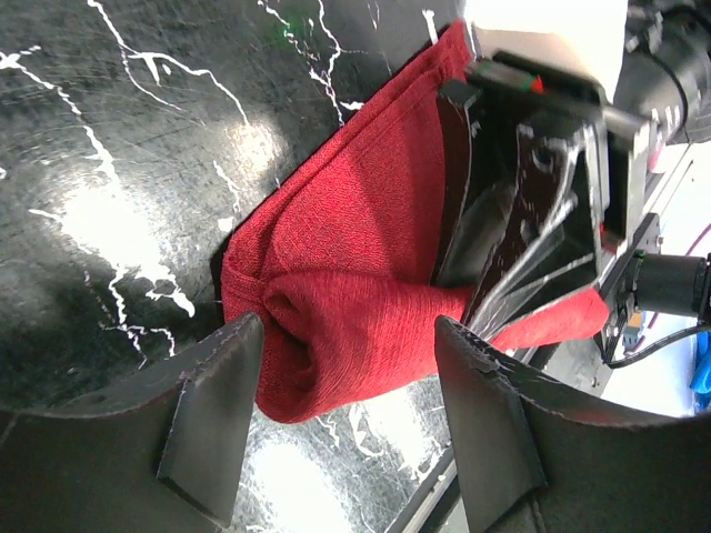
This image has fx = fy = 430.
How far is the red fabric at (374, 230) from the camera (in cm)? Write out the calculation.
True size ≈ 9.8 cm
Edge pixels: (307, 161), (457, 317)
Size in pixels = √((457 - 307)² + (317 - 161)²) = 216 px
Distance = focal length × true size / size in pixels = 430 × 9.8 / 216 = 19.5 cm
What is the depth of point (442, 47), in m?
0.232
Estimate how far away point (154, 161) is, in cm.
14.5
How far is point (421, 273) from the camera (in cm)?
23.4
